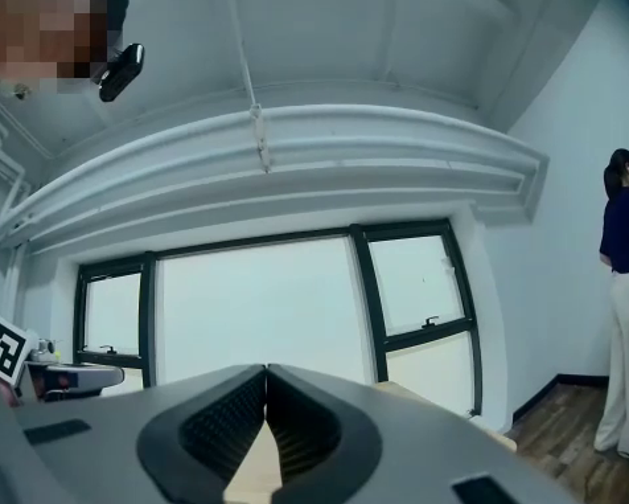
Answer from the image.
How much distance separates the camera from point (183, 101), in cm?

Approx. 138.4 cm

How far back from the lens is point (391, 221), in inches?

Approx. 63.7 in

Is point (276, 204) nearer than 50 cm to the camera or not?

No

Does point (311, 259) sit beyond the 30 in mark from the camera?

Yes

